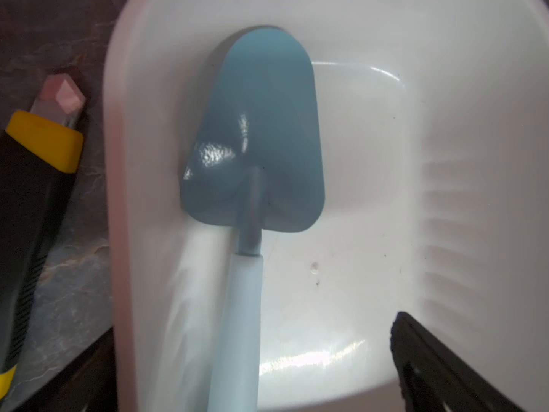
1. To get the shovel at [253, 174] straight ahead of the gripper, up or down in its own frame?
up
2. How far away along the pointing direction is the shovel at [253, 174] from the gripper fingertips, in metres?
roughly 0.050 m
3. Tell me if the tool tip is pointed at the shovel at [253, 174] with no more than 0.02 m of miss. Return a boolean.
false
